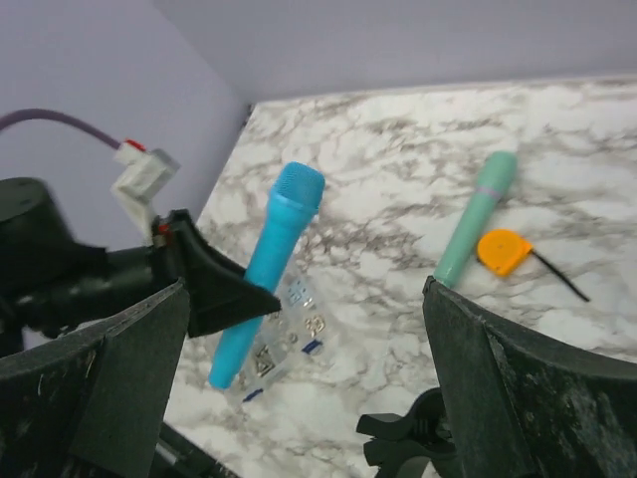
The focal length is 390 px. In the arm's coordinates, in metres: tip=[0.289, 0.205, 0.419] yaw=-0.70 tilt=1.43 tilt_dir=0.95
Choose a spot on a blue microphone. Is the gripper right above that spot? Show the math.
Blue microphone: pixel (297, 189)
Going straight down, the gripper lands at: (478, 413)
Gap right in the picture ≈ -0.075 m
Gap up in the picture ≈ 0.156 m
Picture right, in the arm's axes = (cos(yaw), sin(yaw)) = (cos(-0.70), sin(-0.70)) = (0.765, -0.644)
Picture up, in the arm's axes = (-sin(yaw), cos(yaw)) = (0.644, 0.765)
Move = gap right · picture right + gap up · picture up = -0.075 · (0.765, -0.644) + 0.156 · (0.644, 0.765) = (0.043, 0.168) m
Target = tip + move = (0.289, 0.205) + (0.043, 0.168) = (0.332, 0.373) m
Length of the move = √(0.043² + 0.168²) = 0.173 m
Lined up (within 0.02 m)? 0.173 ≥ 0.02, so no
